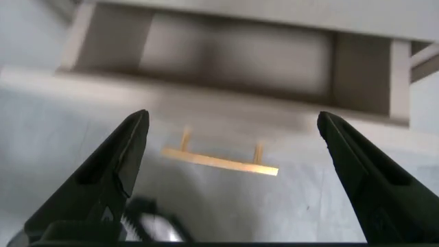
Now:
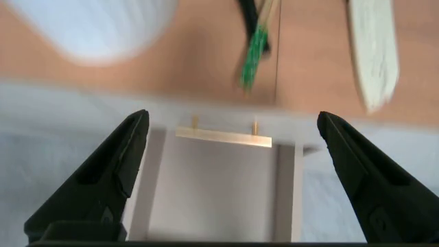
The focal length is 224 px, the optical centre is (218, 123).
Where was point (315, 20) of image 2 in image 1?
out of view
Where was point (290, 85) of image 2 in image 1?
out of view
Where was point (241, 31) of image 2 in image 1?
out of view
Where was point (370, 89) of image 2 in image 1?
out of view
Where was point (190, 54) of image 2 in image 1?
out of view
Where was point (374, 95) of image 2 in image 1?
out of view
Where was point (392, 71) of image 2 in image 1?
out of view
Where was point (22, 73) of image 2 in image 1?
out of view
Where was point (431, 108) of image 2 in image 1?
out of view
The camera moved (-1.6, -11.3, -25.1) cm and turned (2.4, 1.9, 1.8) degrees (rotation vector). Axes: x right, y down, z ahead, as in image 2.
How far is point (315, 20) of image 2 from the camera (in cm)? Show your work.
Match in image 1: out of view, so can't triangulate
Depth by eye ~ 27.1 cm
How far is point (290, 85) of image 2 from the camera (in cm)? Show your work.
Match in image 1: out of view, so can't triangulate
Depth by eye ~ 24.3 cm
